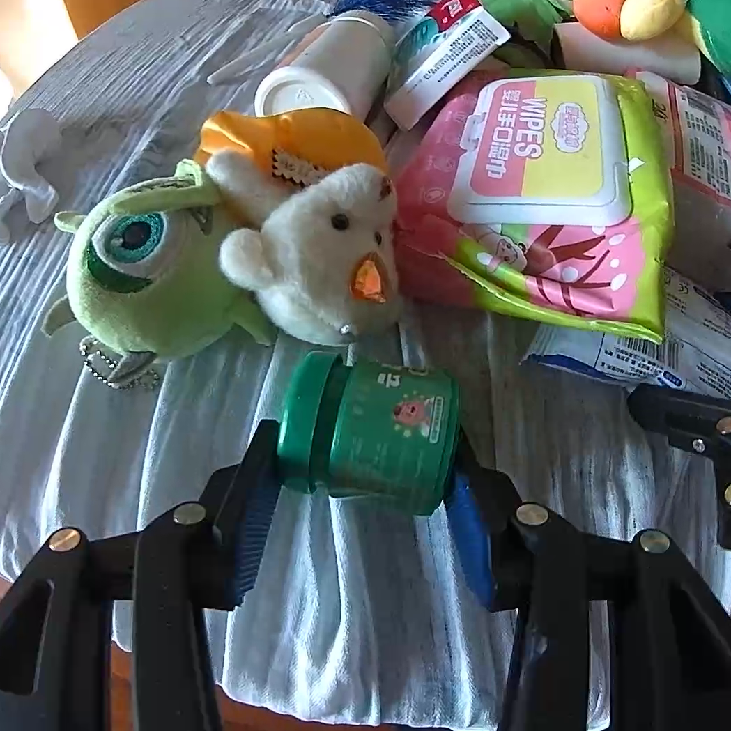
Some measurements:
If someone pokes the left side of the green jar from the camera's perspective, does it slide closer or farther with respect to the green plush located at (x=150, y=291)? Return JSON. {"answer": "farther"}
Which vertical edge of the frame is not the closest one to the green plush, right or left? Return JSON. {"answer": "right"}
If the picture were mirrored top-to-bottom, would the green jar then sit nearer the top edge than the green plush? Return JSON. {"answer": "yes"}
